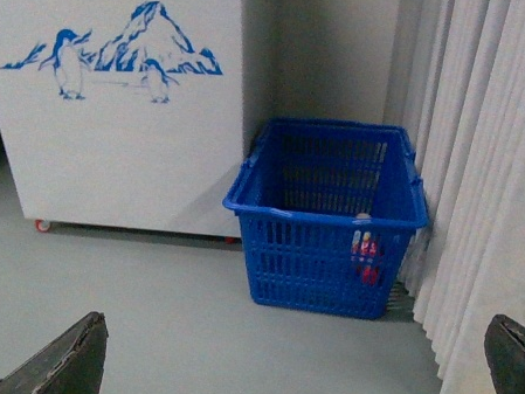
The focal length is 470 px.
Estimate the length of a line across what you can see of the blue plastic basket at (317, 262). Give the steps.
Actual size ≈ 30.7 cm
Opposite edges: (226, 206), (419, 227)
Size in the image = sqrt((419 - 226)^2 + (227 - 206)^2) = 194 px
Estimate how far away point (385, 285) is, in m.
0.830
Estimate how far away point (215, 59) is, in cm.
80.7
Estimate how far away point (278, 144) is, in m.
1.060
